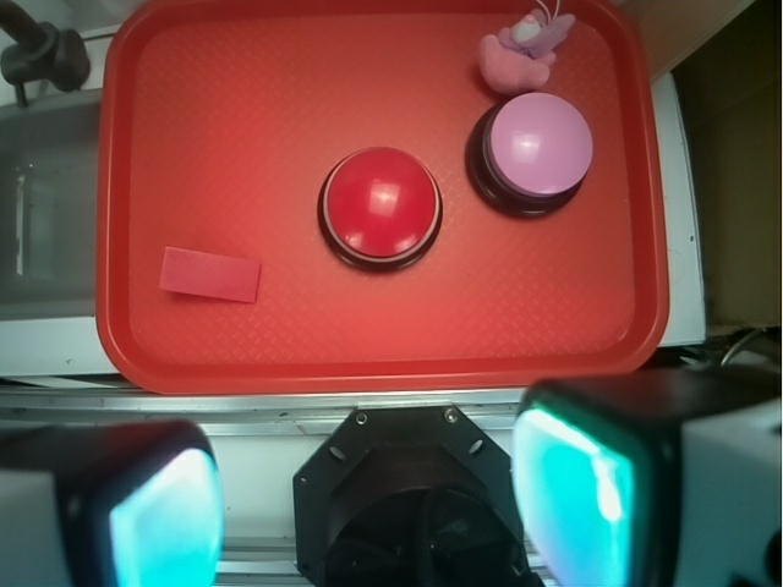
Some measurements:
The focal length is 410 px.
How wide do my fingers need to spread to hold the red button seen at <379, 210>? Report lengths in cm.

8.0 cm

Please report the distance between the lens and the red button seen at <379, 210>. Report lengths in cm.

26.2 cm

